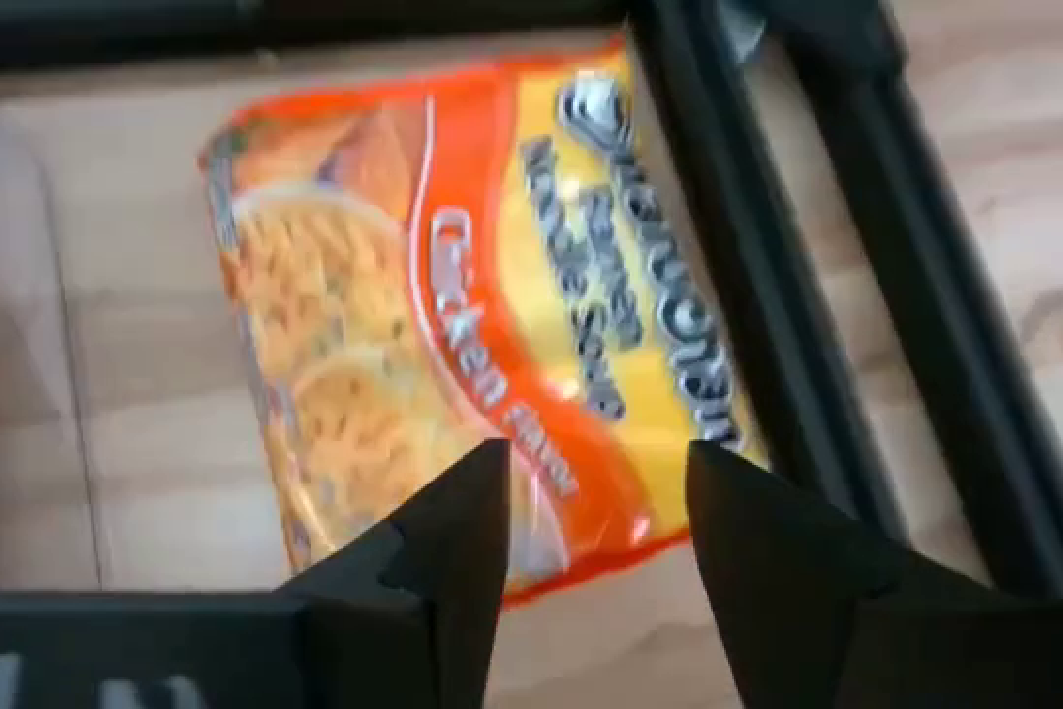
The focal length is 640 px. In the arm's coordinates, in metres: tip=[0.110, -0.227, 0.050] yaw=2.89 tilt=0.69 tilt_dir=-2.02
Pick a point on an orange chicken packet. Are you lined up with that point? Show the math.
Orange chicken packet: at (463, 355)
Where the gripper would land, going straight down: (580, 481)
Error right in the image ≈ -0.024 m
Error up in the image ≈ 0.024 m
Image right, in the arm's axes = (cos(yaw), sin(yaw)) = (cos(2.89), sin(2.89)) = (-0.969, 0.249)
Image up, in the arm's axes = (-sin(yaw), cos(yaw)) = (-0.249, -0.969)
Move = error right * image right + error up * image up = -0.024 * (-0.969, 0.249) + 0.024 * (-0.249, -0.969) = (0.017, -0.029) m
Target = tip + move = (0.110, -0.227) + (0.017, -0.029) = (0.127, -0.256) m
Distance to move = sqrt(0.017^2 + (-0.029)^2) = 0.034 m
Lined up (within 0.02 m)? 0.034 >= 0.02, so no
